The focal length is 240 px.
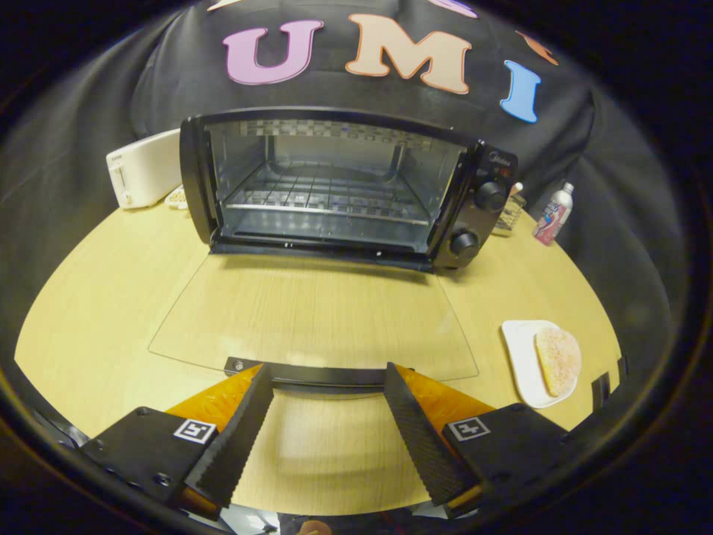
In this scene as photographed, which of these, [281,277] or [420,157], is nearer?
[281,277]

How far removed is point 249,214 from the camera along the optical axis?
274 millimetres

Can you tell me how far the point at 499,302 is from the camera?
0.934 feet

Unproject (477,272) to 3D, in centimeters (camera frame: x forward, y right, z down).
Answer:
(32.8, 17.8, 0.6)

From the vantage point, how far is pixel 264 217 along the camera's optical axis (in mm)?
275

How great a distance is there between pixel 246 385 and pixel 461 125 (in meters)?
0.810

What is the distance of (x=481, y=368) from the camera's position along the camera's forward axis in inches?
8.05

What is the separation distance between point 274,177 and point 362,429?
41.0cm

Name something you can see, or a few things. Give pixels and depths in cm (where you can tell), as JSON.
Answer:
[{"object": "sugared pastry", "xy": [557, 358]}, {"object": "white plate", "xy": [519, 349], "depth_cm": 21.9}, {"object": "black toaster oven", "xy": [477, 200], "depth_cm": 21.8}, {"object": "white toaster", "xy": [142, 177], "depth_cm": 28.7}, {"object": "bare wire rack", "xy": [328, 197]}, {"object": "little wire basket", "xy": [509, 214]}]

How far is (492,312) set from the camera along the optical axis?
26.9 cm

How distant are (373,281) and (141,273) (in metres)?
0.303

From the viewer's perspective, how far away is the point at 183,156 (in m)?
0.160

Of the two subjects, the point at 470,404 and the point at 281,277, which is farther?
the point at 281,277

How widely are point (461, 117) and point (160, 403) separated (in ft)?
2.963

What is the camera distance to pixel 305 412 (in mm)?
156

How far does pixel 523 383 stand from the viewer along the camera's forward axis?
0.612 ft

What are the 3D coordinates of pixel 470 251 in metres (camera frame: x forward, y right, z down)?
(0.257, 0.131, -0.022)

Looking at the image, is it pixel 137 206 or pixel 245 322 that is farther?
pixel 137 206
